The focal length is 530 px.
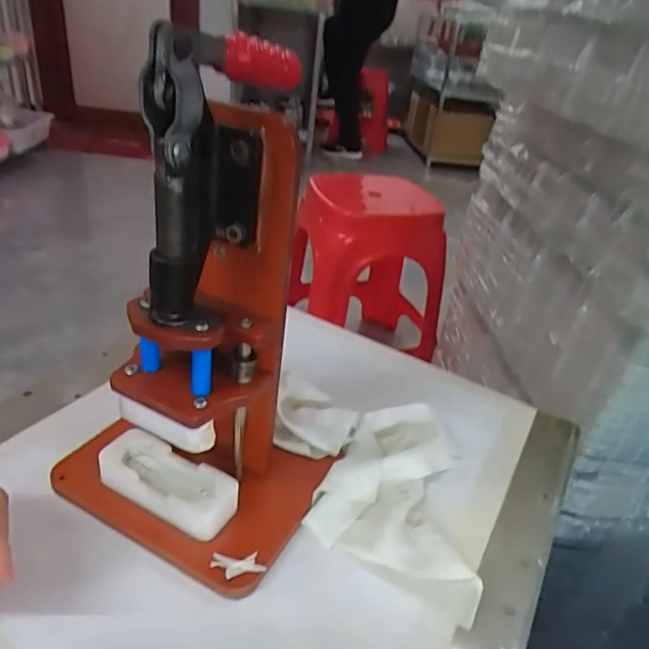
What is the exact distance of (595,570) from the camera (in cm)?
66.1

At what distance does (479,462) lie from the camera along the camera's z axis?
1.345 feet

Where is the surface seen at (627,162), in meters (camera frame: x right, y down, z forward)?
(0.271, -0.145, 0.474)

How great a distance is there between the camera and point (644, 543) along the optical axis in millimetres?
641

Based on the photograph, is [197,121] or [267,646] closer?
[197,121]

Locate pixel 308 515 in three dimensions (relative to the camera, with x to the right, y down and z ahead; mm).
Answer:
(-10, 124, 343)

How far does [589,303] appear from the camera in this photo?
1.728 feet

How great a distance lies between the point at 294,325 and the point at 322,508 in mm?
243

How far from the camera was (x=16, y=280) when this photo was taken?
1.656 metres

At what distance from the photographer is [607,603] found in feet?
2.260

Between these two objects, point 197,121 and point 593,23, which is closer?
point 197,121

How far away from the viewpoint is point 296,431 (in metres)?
0.394

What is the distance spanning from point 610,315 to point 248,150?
40.7 centimetres

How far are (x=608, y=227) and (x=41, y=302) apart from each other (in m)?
1.594

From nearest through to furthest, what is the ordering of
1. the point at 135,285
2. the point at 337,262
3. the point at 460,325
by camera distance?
the point at 460,325 < the point at 337,262 < the point at 135,285

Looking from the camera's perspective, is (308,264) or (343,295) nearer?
(343,295)

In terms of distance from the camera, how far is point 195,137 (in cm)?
22.6

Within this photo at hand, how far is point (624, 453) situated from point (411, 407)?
0.868 ft

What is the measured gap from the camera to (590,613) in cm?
69.2

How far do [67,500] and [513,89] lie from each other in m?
0.673

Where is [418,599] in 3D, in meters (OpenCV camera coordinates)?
(0.055, 0.162, 0.313)

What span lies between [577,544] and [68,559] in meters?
0.583

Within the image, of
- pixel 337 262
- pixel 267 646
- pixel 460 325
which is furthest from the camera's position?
pixel 337 262
